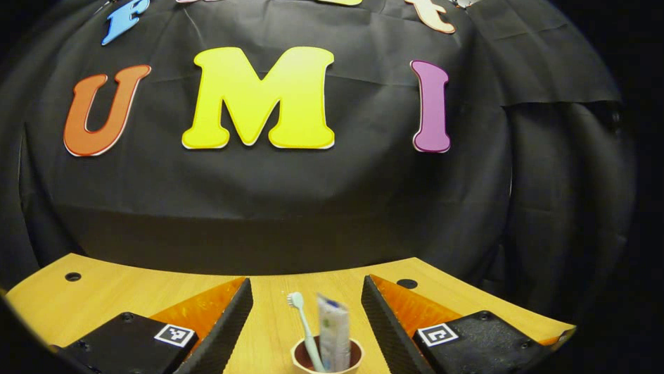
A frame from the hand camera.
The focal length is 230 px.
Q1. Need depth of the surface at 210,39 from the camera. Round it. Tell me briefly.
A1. It's about 39 cm away.

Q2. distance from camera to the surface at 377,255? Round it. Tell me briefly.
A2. About 58 cm.

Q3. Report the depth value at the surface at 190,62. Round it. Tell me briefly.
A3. 38 cm, roughly.

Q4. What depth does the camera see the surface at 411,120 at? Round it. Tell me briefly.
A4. 54 cm.

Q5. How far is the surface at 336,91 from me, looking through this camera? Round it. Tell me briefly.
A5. The depth is 51 cm.

